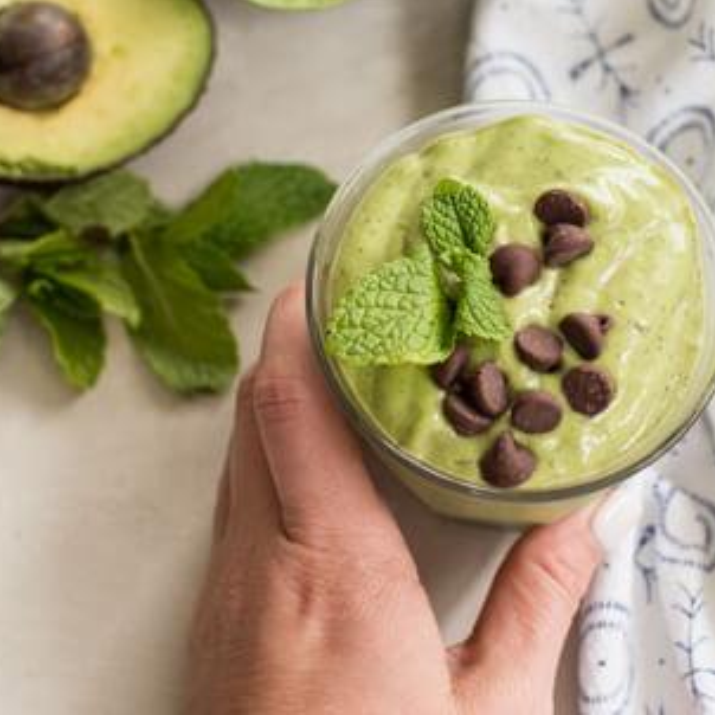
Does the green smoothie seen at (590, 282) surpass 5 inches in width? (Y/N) N
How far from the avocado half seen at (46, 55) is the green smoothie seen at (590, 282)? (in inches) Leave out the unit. 7
